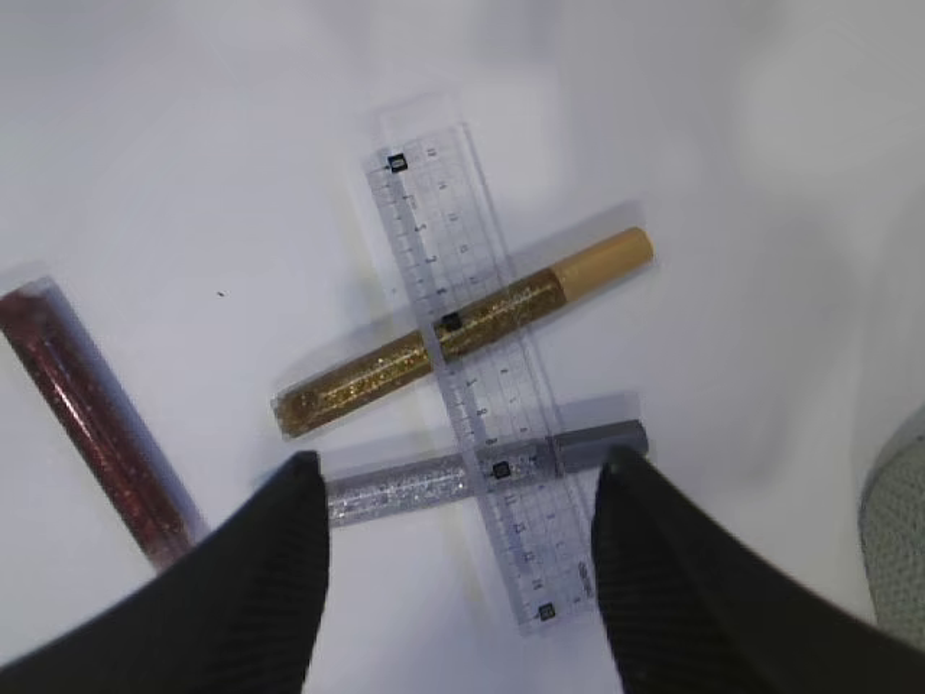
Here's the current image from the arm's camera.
Which way would a fan aimed from the red glitter glue tube @ column 55, row 350 at the gold glitter glue tube @ column 312, row 404 push the air, right or left as seen by the camera?
=> right
If this photo were flipped left to right, which half would the red glitter glue tube @ column 55, row 350 appear in, left or right?
=> right
Drag the gold glitter glue tube @ column 312, row 404 horizontally toward the nearest side edge of the frame. Which of its sides is at the back, left or right?
=> right
